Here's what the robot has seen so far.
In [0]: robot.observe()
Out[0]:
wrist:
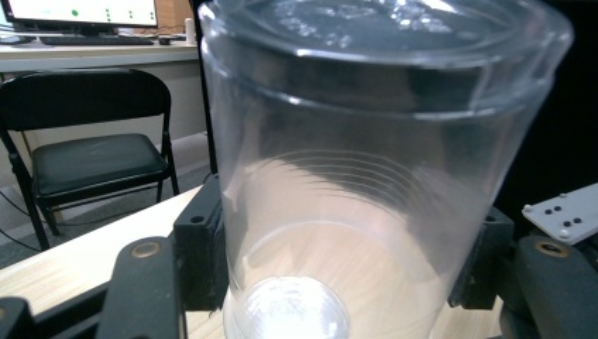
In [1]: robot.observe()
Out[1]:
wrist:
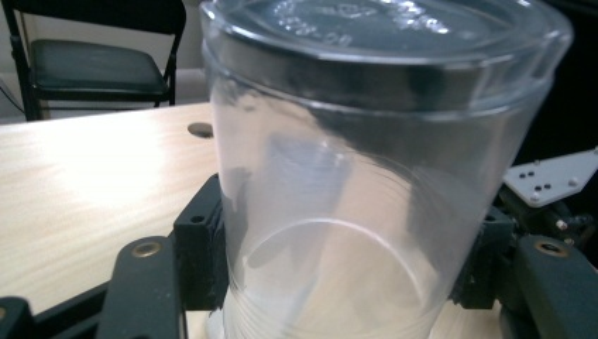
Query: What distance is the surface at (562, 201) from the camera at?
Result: 25.2 centimetres
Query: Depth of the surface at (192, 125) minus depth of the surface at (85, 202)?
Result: 18.3 centimetres
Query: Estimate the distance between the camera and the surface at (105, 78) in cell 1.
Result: 101.3 centimetres
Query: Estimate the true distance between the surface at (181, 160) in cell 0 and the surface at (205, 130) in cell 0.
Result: 22.9 centimetres
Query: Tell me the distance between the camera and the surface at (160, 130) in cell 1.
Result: 46.1 centimetres
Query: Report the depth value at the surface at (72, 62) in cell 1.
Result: 103.1 centimetres
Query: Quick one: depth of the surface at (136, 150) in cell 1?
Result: 40.9 centimetres
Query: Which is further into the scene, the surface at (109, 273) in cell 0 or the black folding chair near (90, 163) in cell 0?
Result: the black folding chair near (90, 163) in cell 0
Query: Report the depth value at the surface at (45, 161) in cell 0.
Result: 104.2 centimetres
